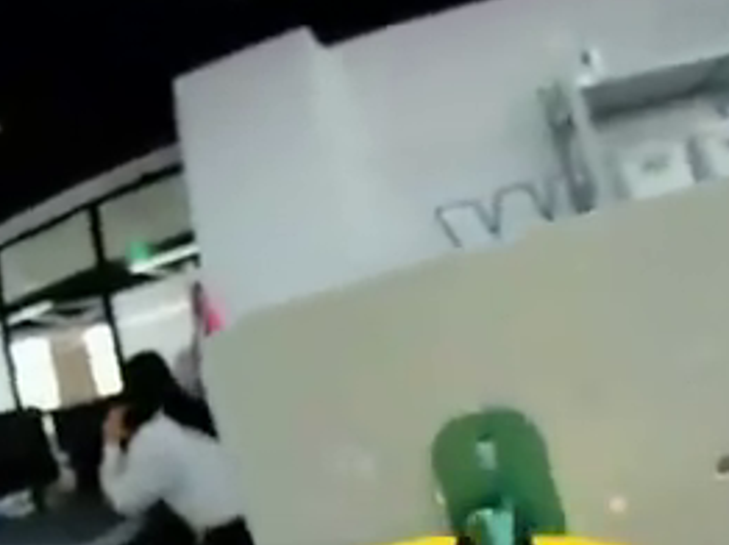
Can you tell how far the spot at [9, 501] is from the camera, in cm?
204 centimeters.

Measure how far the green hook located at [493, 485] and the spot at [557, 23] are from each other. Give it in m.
2.82 meters.

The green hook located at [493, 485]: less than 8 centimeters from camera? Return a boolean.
False

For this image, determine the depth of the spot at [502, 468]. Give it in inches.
5 inches.

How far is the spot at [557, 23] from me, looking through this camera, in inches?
99 inches.

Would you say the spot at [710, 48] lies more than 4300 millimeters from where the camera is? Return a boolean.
False

